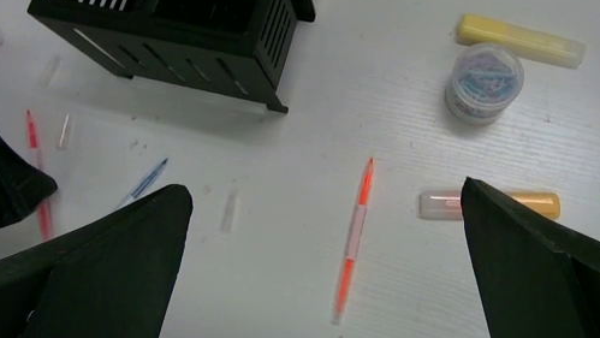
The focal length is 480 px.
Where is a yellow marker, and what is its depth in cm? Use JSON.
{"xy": [529, 43], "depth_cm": 44.4}
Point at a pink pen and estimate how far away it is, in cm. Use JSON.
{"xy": [33, 140], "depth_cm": 47.3}
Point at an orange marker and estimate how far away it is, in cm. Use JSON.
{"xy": [358, 217], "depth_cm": 42.3}
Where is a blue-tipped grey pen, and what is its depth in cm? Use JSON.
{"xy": [150, 178], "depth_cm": 45.2}
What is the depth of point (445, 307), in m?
0.401
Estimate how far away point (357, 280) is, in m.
0.412
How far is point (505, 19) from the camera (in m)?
0.467
